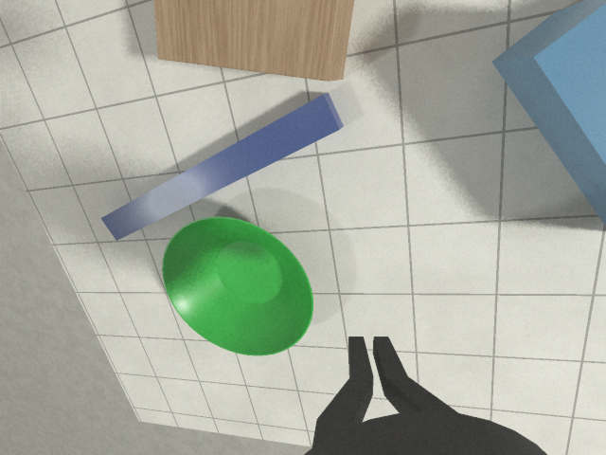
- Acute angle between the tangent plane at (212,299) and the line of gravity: 52°
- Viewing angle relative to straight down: 29°
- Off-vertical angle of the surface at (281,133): 90°
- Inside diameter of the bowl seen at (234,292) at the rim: 11 centimetres
